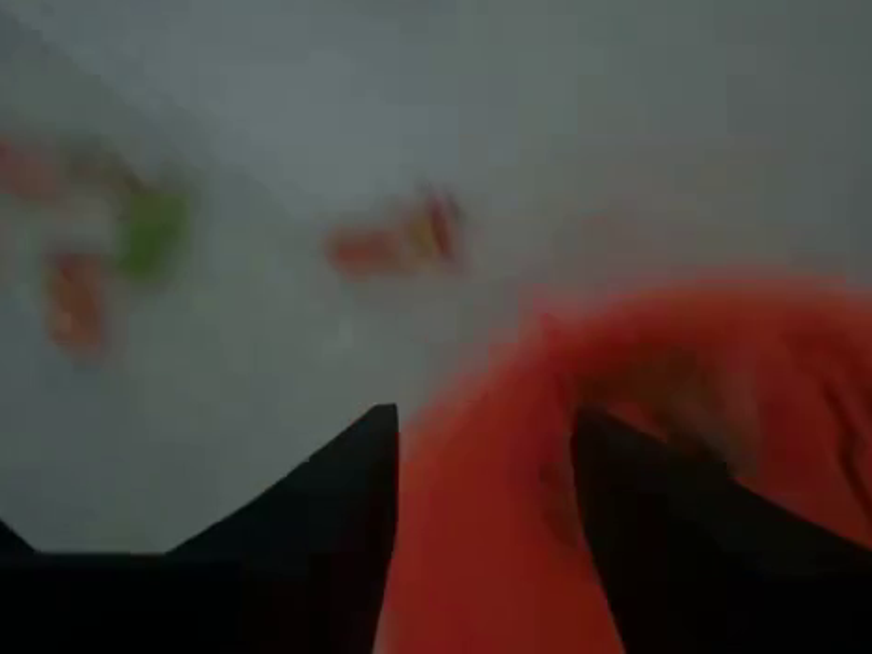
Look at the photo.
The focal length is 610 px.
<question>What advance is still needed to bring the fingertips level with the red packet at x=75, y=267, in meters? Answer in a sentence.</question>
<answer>Looking down the gripper's axis, the fingertips are behind the red packet at x=75, y=267 by 0.165 m.</answer>
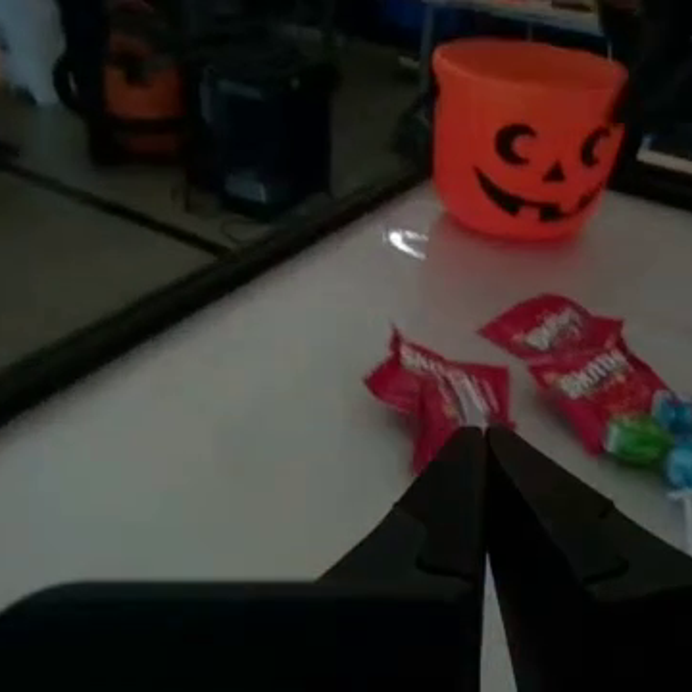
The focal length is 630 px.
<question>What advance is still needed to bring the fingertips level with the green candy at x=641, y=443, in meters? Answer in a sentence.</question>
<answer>Looking down the gripper's axis, the fingertips are behind the green candy at x=641, y=443 by 0.193 m.</answer>
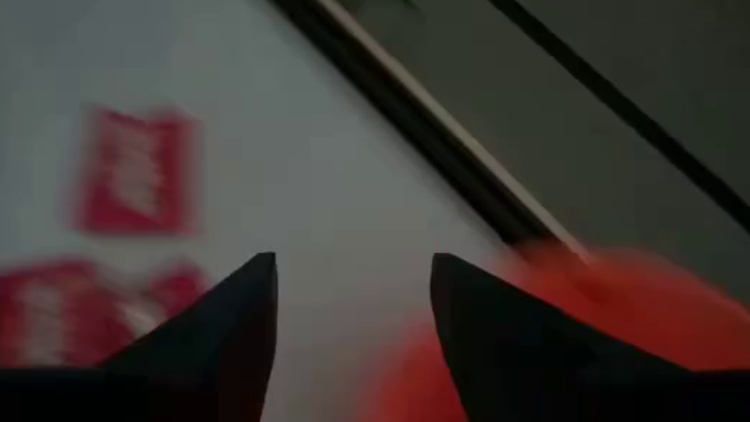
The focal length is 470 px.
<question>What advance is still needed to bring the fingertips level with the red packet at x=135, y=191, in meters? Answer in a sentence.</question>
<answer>Looking down the gripper's axis, the fingertips are behind the red packet at x=135, y=191 by 0.194 m.</answer>
